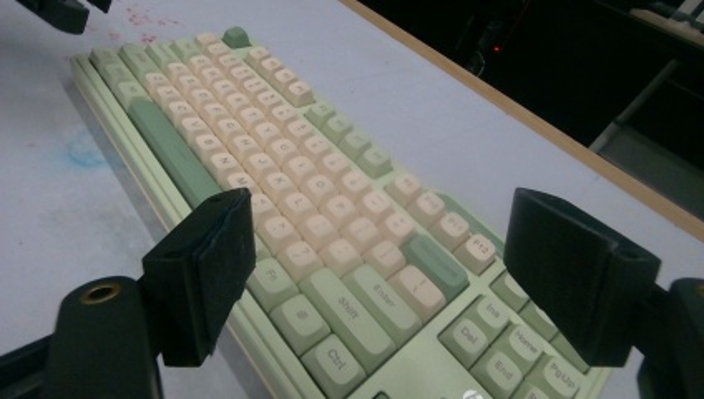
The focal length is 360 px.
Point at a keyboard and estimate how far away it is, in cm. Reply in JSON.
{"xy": [384, 311], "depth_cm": 16.5}
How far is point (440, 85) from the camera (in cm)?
43.6
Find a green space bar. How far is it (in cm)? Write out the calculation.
Position in the image: (195, 182)
Endpoints: (159, 159), (183, 141)
Span in pixels = sqrt((183 - 159)**2 + (159 - 141)**2) = 30 px
Real span ~ 1.7 cm
Depth = focal length * real span / span in pixels = 360 * 1.7 / 30 = 20.4 cm
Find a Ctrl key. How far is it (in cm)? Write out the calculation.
Position in the image: (331, 363)
Endpoints: (317, 380), (351, 355)
Span in pixels = sqrt((351 - 317)**2 + (380 - 355)**2) = 42 px
Real span ~ 1.6 cm
Depth = focal length * real span / span in pixels = 360 * 1.6 / 42 = 13.7 cm
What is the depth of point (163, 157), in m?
0.205
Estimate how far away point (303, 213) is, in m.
0.195
